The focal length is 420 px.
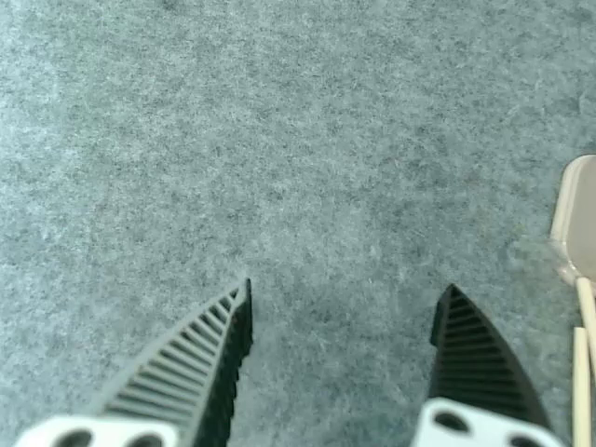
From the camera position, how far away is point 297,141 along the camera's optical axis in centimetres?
21.1

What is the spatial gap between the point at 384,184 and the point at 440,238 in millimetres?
37

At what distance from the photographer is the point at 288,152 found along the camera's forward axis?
20.9cm

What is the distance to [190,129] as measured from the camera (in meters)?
0.207

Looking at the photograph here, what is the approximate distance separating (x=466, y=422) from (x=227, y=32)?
212 millimetres

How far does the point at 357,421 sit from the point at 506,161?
0.149 metres

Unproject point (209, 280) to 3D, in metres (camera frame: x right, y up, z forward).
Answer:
(-0.036, -0.026, 0.185)

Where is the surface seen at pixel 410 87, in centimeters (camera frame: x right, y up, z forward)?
(6.4, 7.2, 22.8)

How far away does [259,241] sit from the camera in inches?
7.60

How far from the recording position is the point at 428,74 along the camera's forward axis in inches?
9.11

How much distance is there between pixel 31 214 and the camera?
18.7 centimetres

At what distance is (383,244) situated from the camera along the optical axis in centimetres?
19.9

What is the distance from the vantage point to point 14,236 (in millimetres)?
183

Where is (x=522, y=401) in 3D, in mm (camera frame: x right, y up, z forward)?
(45, -35, 82)

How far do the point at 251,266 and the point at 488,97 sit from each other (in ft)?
0.521

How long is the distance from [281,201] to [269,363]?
0.073 metres

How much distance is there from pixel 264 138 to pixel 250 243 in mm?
54

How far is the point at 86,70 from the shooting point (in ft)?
0.695
